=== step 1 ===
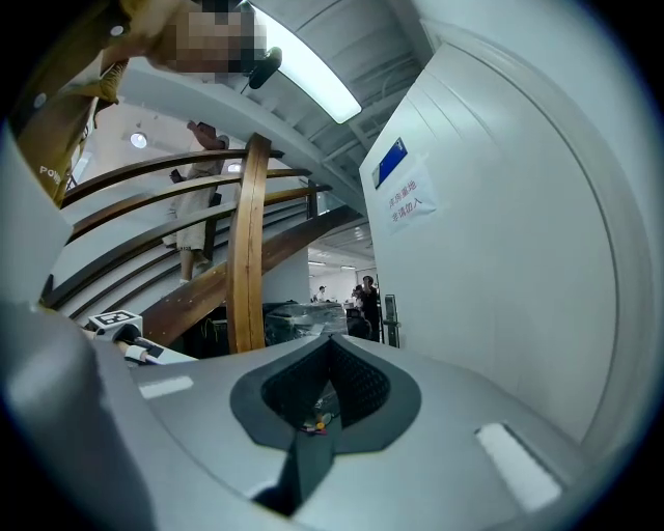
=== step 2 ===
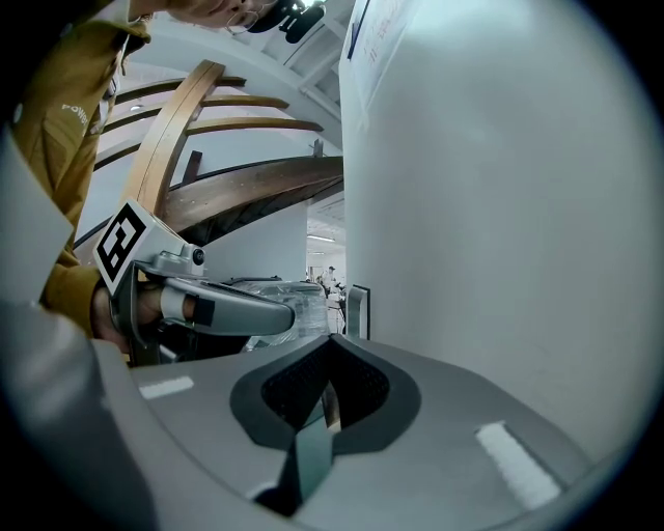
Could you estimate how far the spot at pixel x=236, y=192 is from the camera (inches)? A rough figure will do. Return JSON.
{"value_in": 26}

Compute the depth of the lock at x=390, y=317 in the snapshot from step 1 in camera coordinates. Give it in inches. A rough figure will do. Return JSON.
{"value_in": 28}

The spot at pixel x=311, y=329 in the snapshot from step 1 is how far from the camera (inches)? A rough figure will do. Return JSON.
{"value_in": 46}

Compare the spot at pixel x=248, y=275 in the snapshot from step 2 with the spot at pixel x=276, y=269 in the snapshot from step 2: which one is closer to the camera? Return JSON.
{"value": "spot at pixel x=248, y=275 in the snapshot from step 2"}

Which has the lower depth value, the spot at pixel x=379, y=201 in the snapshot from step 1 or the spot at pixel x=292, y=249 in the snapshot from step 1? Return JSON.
{"value": "spot at pixel x=379, y=201 in the snapshot from step 1"}

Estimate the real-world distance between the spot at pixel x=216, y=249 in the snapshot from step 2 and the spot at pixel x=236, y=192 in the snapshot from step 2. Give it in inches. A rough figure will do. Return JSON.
{"value_in": 47}

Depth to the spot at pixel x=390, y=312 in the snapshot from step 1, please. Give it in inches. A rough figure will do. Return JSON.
{"value_in": 29}

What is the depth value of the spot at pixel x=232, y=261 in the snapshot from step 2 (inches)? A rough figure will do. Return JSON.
{"value_in": 65}

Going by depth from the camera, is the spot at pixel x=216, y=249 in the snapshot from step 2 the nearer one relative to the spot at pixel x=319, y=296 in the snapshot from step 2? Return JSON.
{"value": false}

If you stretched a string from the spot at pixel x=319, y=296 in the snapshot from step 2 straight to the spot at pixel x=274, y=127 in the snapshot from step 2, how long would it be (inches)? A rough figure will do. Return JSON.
{"value_in": 42}

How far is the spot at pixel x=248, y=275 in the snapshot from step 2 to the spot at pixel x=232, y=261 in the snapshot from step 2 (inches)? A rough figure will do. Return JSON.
{"value_in": 10}

